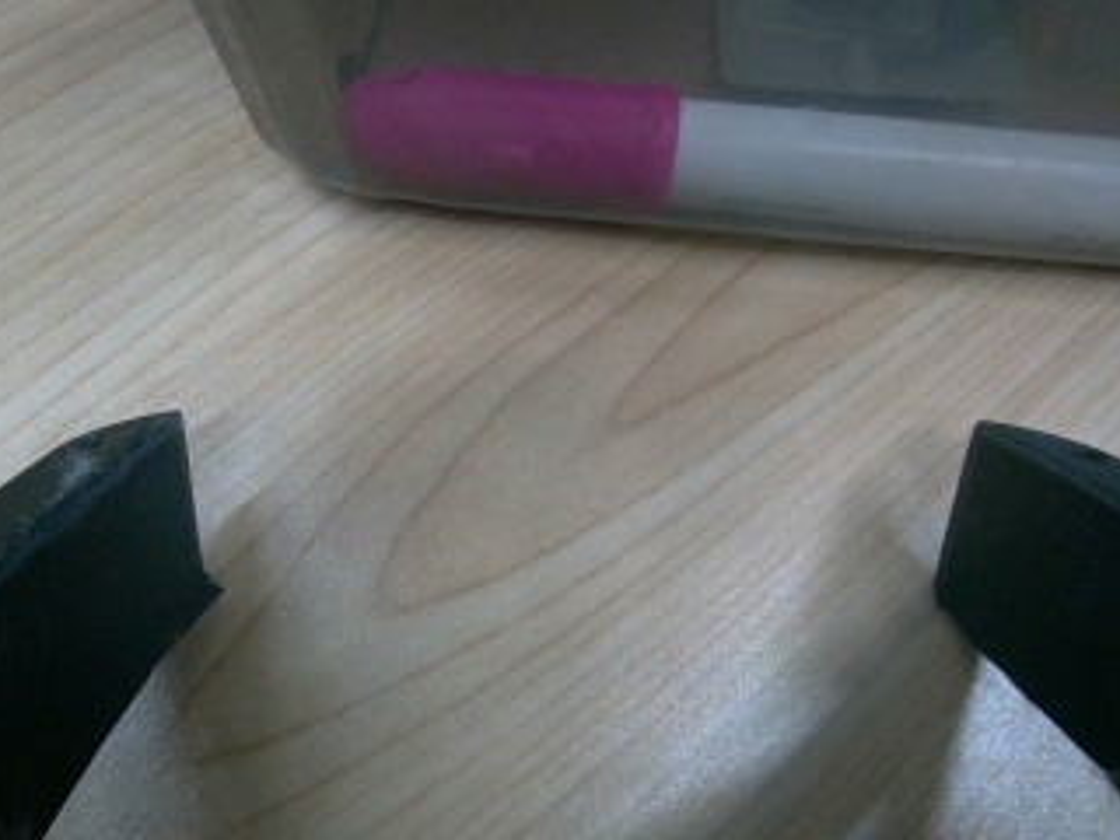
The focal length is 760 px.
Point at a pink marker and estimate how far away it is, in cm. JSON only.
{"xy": [456, 134], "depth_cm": 10.5}
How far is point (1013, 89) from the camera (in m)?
0.099
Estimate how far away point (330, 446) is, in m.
0.106
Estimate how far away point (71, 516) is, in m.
0.064
